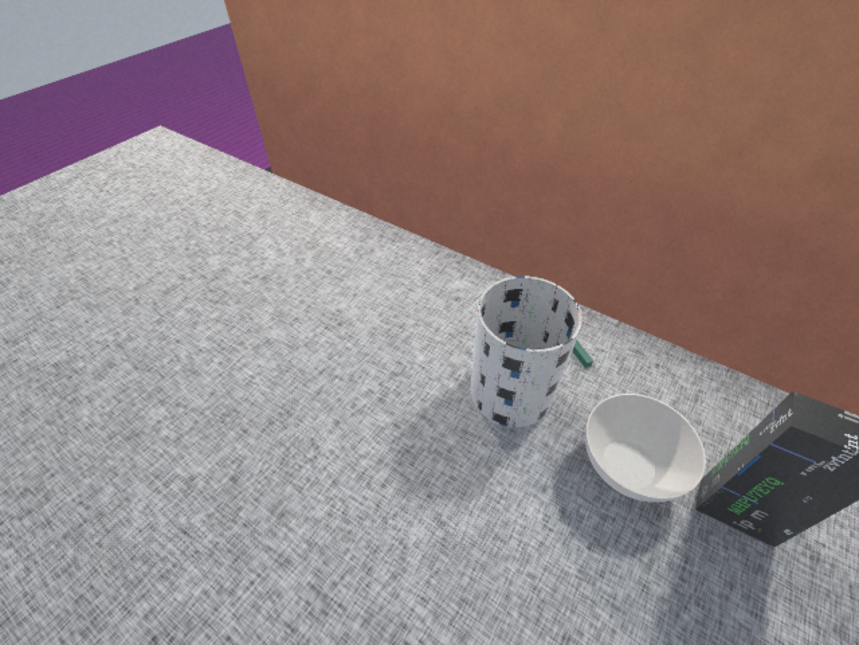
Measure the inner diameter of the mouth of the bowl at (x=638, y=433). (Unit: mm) 126
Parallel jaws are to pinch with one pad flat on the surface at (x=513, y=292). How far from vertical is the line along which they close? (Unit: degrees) 90
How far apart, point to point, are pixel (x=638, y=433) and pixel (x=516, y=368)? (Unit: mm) 204
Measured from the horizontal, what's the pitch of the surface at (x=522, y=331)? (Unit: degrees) 89
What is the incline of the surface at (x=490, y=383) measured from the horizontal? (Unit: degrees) 89
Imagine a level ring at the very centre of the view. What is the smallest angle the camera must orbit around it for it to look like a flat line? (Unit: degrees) 48
